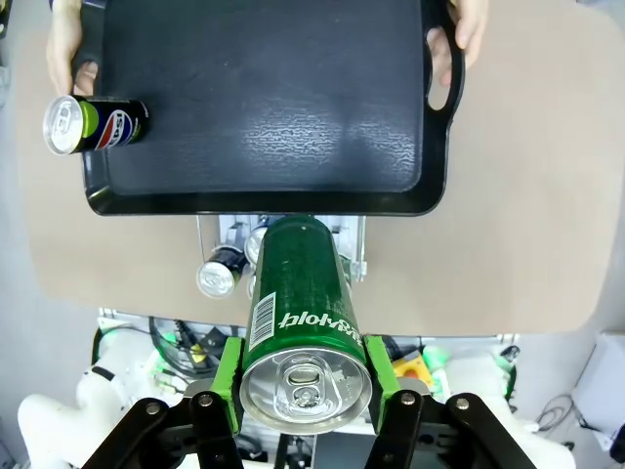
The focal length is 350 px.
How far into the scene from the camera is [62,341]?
6.018 feet

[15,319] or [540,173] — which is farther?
[15,319]

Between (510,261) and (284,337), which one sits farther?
(510,261)

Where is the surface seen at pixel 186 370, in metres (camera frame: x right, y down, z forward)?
(-0.314, 0.314, 0.801)

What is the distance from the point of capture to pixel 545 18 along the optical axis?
1.274 ft

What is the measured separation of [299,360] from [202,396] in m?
0.033

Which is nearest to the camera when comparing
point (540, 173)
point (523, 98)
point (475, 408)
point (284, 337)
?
point (475, 408)

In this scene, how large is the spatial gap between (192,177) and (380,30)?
0.243 meters

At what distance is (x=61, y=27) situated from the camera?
0.839 ft

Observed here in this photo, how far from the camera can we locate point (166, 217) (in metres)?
0.557

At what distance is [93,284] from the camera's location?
62.2 cm

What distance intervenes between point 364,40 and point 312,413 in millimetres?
315

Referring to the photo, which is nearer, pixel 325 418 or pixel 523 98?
pixel 325 418

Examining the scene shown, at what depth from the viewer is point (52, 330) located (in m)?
1.824

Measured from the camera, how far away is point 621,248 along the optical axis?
1.347 m

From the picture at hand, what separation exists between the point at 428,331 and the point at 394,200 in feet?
1.065

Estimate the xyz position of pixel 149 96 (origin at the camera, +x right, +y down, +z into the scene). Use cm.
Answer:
(-17.4, -15.6, 33.0)

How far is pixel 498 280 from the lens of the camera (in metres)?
0.533

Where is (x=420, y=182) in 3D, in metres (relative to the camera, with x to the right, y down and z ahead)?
(0.106, -0.060, 0.340)

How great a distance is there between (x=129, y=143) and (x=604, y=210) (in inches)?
28.31

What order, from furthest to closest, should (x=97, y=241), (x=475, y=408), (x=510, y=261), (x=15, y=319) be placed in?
(x=15, y=319) > (x=97, y=241) > (x=510, y=261) > (x=475, y=408)

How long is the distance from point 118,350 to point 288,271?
2.539ft

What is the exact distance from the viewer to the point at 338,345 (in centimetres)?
11.1
